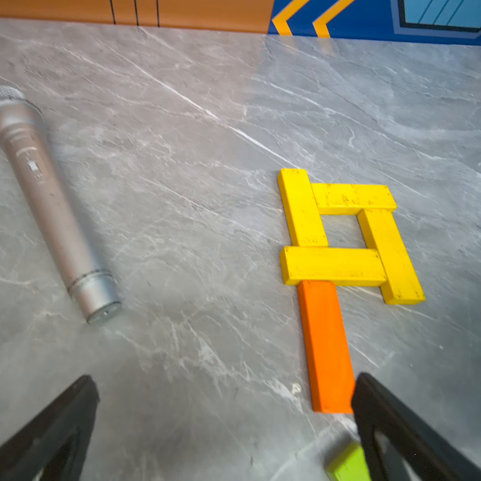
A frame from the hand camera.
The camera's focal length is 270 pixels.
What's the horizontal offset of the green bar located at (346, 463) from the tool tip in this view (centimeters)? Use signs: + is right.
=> 7.6
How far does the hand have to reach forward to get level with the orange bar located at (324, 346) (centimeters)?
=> 8.4
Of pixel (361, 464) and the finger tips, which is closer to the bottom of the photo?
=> pixel (361, 464)
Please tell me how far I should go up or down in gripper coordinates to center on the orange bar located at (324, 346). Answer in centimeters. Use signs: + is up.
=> -7.4
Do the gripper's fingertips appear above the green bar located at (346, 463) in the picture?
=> yes
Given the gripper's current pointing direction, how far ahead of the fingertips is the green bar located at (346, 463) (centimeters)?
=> 2.9
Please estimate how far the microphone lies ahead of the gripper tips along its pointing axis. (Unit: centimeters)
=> 13.9
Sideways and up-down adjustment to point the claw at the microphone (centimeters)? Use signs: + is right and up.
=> [-14.2, 1.5]
